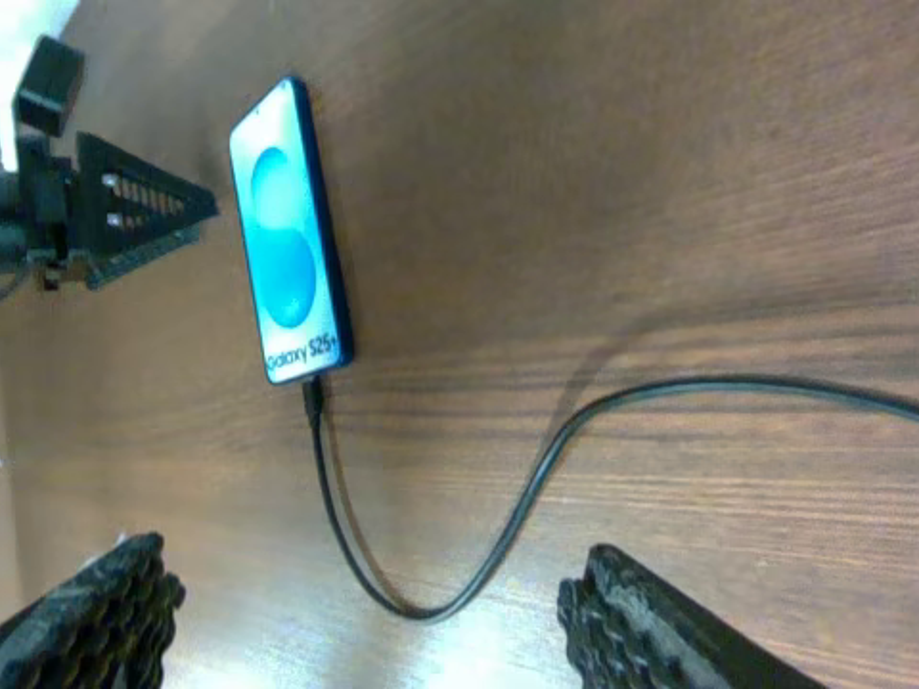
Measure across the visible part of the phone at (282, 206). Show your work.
Physical span ≈ 15.9 cm
Edge pixels: (263, 98), (312, 373)
Apparent span = √((312 − 263)² + (373 − 98)²) = 279 px
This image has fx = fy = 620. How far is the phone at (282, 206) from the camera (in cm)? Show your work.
Depth = focal length × physical span ÷ apparent span = 620 × 15.9 ÷ 279 = 35.3 cm
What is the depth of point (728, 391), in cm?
19.4
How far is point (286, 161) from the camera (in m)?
0.339
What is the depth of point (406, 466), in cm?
29.9
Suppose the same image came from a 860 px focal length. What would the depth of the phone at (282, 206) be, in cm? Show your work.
Depth = focal length × physical span ÷ apparent span = 860 × 15.9 ÷ 279 = 49.0 cm
